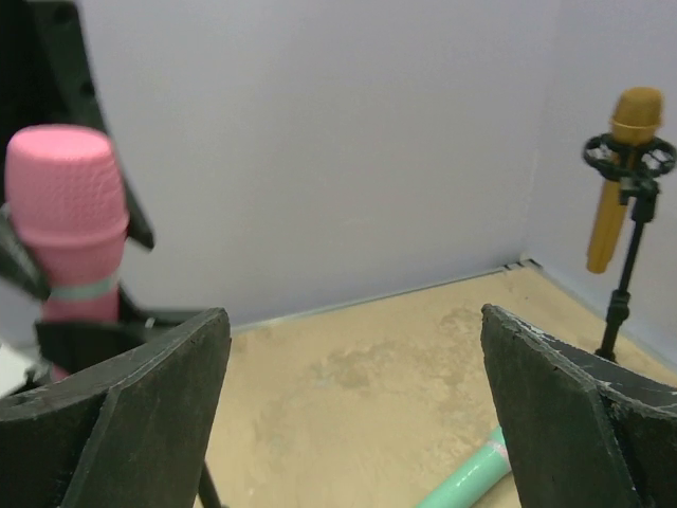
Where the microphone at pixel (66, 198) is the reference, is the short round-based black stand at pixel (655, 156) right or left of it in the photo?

Right.

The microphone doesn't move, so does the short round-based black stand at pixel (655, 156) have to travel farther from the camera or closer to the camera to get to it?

Closer.

